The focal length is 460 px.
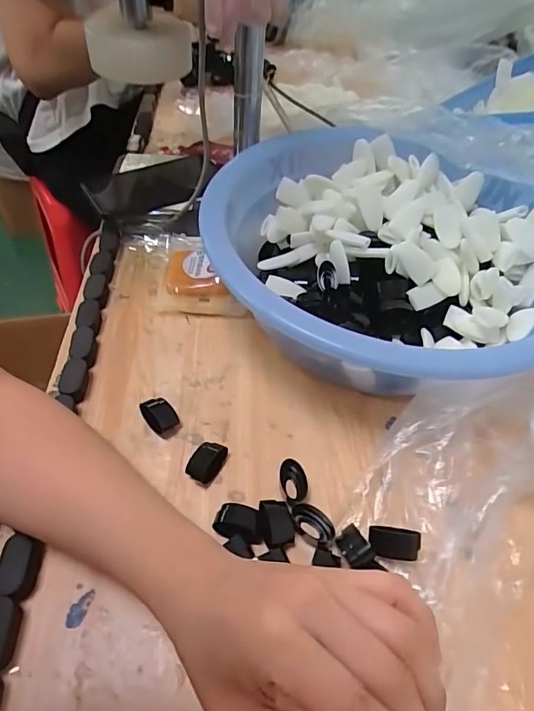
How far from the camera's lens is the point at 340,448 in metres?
0.379

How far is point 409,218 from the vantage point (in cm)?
46.8

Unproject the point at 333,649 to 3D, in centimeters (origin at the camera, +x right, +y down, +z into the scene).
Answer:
(2.5, 11.2, 17.6)

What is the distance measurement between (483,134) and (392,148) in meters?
0.092

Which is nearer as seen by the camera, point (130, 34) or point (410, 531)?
point (410, 531)

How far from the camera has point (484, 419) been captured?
36.7 cm

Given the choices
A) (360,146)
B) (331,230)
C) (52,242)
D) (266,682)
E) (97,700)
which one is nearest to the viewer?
(266,682)

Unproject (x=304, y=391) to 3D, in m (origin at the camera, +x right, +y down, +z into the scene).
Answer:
(0.034, 0.033, 0.415)

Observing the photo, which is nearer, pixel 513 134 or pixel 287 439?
pixel 287 439

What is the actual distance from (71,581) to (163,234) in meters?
0.376

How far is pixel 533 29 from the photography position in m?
0.997

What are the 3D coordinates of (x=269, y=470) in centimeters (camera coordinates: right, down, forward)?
(0.2, 9.0, 36.1)

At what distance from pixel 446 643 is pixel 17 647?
259 mm

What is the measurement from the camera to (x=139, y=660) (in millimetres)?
274

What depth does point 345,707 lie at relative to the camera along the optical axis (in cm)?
16.2

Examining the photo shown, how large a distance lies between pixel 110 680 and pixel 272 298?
0.842 feet

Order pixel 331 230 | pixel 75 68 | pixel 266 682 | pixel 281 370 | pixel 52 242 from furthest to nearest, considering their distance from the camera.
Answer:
pixel 52 242, pixel 75 68, pixel 331 230, pixel 281 370, pixel 266 682

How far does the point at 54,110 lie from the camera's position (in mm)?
769

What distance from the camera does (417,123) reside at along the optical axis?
0.506 m

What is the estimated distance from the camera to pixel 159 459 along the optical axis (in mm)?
365

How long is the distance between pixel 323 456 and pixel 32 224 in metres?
1.509

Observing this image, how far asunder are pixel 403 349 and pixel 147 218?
358 millimetres

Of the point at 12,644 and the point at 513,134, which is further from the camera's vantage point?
the point at 513,134
